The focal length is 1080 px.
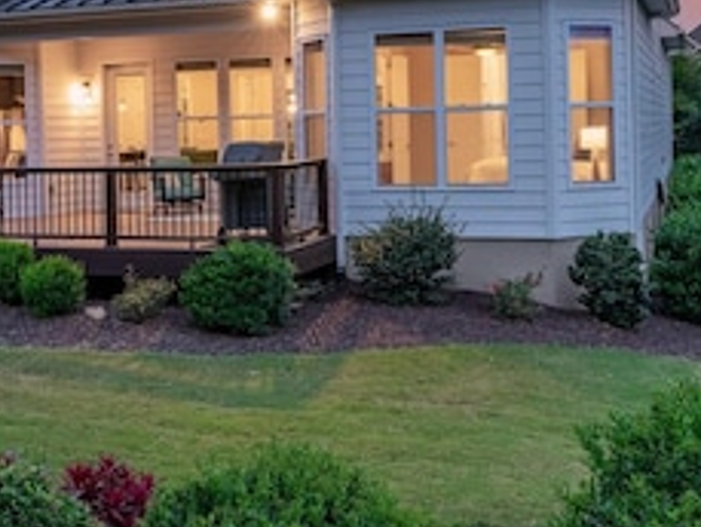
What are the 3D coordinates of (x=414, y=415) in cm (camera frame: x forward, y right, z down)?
(882, 48, 117)

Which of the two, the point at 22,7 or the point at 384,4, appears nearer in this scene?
the point at 384,4

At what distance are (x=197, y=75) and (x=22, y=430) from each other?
9300 millimetres

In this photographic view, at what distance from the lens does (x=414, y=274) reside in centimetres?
1220

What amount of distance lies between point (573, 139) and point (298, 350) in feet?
14.0

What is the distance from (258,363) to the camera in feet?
33.3

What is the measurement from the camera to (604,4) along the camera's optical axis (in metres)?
12.6

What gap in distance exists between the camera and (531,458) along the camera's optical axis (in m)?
7.82

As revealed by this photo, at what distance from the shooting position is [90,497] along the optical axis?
532cm

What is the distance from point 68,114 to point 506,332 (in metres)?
8.34

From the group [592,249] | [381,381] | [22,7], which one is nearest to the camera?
[381,381]

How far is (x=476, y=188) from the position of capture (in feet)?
41.7

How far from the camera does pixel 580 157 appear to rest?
12.7 m

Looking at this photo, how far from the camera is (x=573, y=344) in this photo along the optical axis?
1135 centimetres

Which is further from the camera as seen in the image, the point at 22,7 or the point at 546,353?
the point at 22,7

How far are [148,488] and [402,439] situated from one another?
9.62ft

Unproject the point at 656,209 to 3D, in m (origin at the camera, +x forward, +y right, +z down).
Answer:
(20.96, 5.61, -1.06)

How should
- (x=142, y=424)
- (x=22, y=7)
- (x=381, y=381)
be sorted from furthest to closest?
(x=22, y=7), (x=381, y=381), (x=142, y=424)

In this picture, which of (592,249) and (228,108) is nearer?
(592,249)

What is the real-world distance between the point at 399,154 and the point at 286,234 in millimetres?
1893

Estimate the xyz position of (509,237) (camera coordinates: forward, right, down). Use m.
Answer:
(12.69, 1.78, -0.33)

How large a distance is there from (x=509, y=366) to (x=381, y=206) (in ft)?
10.6

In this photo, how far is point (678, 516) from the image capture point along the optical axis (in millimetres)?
3769
